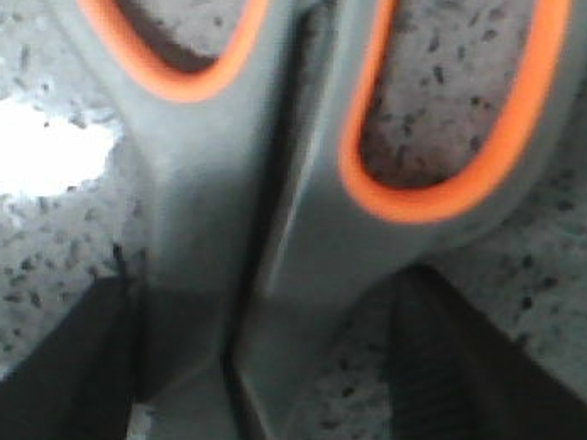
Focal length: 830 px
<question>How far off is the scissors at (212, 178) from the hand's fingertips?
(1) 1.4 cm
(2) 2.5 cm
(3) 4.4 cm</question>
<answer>(2) 2.5 cm</answer>
